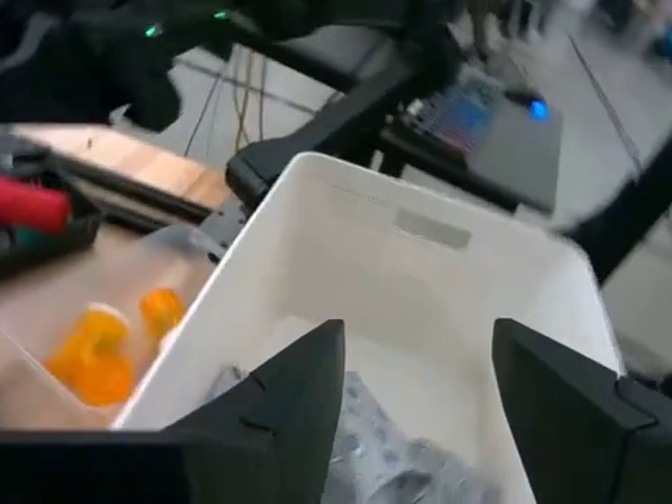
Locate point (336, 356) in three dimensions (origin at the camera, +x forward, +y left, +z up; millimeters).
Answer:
(91, 0, -21)

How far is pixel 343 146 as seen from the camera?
1.746 feet

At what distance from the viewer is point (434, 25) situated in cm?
48.6

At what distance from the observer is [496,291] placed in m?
0.464

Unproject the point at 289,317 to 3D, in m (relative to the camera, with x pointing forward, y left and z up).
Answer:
(0.543, 0.054, -0.077)

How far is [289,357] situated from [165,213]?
0.594 meters

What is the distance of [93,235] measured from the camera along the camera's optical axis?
551 mm

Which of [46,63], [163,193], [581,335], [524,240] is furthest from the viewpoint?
[163,193]

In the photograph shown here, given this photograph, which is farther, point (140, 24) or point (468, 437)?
point (468, 437)

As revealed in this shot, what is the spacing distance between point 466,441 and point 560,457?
17.70 inches

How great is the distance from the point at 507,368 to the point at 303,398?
1.91 inches

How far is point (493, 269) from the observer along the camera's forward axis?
1.485ft

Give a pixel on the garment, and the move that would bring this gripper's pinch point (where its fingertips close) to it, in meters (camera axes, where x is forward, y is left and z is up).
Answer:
(381, 451), offset (0.229, -0.013, -0.130)

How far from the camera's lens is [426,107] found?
0.569 m

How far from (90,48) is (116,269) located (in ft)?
1.164

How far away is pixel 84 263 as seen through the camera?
0.553 meters

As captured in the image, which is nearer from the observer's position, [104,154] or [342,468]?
[342,468]

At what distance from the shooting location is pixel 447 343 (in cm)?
52.0
